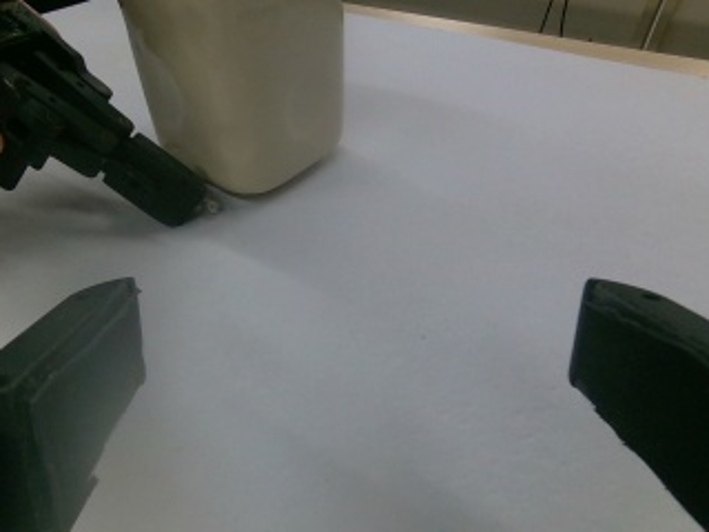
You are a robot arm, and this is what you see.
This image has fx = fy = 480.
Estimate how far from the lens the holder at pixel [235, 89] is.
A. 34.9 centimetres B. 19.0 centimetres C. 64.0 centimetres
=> B
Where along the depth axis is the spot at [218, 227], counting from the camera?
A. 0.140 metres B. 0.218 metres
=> B
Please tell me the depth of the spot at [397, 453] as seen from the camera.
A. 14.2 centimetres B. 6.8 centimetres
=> A
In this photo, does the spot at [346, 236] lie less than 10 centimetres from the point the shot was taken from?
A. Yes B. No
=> B
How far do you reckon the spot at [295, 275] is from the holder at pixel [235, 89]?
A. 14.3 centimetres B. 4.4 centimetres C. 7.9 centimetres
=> C
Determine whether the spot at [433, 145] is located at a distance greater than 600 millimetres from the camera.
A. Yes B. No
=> B
